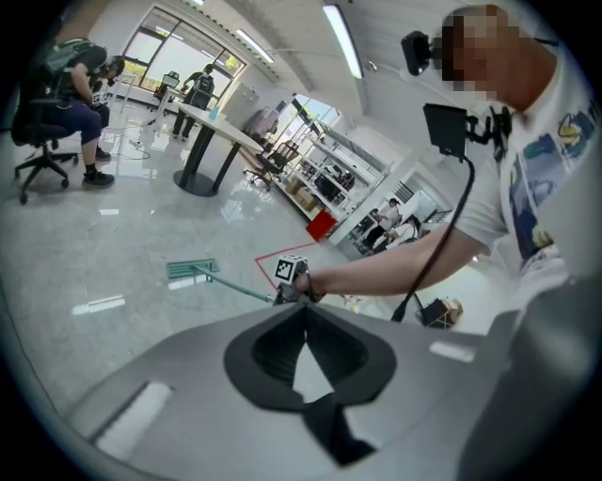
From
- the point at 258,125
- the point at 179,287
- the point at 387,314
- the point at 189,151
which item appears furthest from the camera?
the point at 258,125

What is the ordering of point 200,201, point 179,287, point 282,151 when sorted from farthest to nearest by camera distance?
point 282,151 → point 200,201 → point 179,287

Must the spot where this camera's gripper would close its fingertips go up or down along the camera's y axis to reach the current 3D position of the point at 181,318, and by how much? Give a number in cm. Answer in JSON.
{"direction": "down", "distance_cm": 34.5}

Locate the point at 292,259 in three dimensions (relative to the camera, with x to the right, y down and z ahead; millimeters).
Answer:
(-25, 62, 395)

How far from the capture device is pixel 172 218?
833mm

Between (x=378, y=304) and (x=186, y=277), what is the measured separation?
2.409m

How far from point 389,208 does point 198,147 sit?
3297 mm

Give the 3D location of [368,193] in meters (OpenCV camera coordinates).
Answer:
(1.176, -0.768, 2.291)

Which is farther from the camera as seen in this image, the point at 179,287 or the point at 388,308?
the point at 388,308

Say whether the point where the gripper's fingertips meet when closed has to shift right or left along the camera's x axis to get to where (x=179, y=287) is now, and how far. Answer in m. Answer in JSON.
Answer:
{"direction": "left", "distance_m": 0.668}

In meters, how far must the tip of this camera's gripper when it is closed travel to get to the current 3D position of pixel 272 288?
1.029

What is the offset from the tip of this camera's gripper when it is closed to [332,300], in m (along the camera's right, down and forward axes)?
(0.319, 0.596, 1.275)

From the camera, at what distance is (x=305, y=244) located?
193.3 cm

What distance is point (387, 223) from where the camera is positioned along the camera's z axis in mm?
2752

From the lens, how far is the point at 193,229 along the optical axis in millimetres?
914

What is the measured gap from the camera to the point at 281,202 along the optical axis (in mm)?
2473

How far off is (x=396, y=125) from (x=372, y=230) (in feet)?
7.060

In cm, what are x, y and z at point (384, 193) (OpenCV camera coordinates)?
(143.9, -76.0, 219.5)

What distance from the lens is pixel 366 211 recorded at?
2379 mm

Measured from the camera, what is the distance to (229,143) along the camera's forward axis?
122.21 inches

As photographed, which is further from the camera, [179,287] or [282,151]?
[282,151]

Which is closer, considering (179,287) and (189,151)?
(179,287)

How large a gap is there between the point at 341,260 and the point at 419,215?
183.77 inches

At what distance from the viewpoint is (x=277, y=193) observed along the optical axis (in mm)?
2656

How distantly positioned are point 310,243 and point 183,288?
1.657 meters

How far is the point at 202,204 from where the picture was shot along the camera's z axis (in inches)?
45.32

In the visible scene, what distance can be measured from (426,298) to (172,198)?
5265 mm
